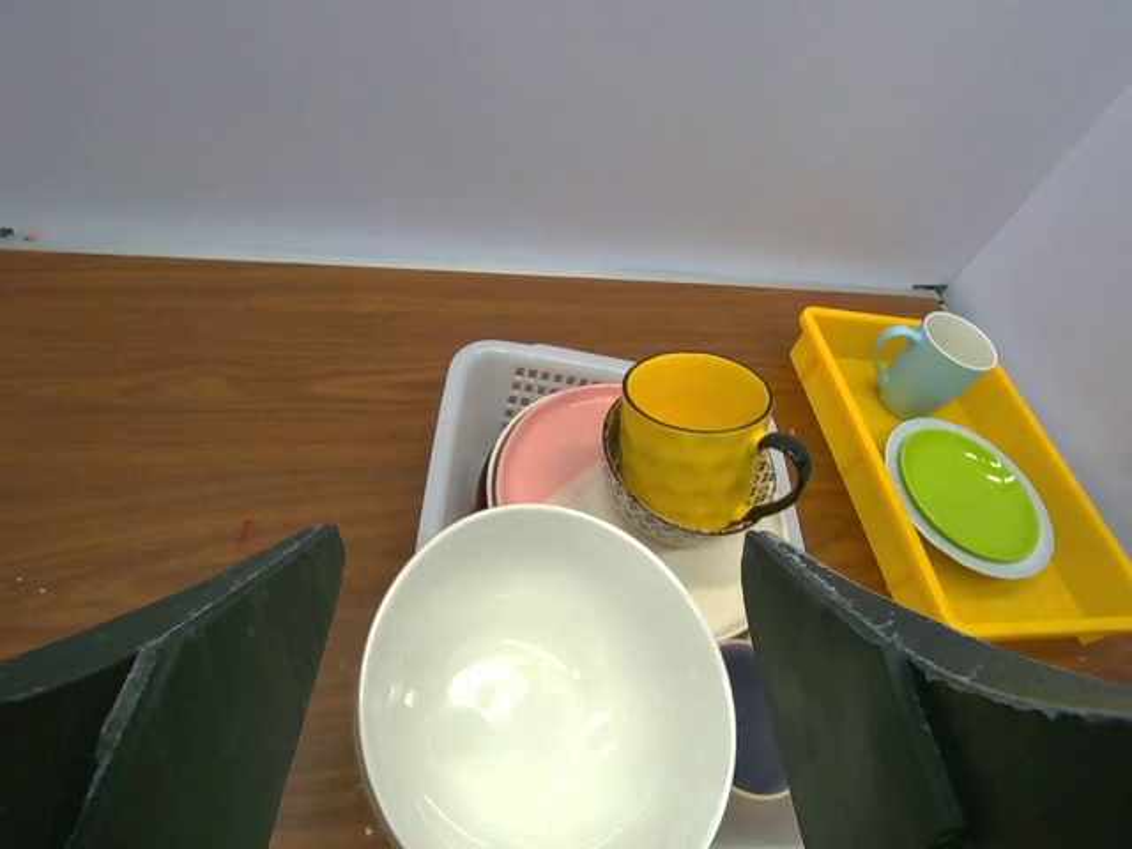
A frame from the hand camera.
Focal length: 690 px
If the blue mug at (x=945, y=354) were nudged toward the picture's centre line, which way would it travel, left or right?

Left

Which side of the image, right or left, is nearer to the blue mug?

Right

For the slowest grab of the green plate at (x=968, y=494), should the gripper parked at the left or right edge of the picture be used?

Left

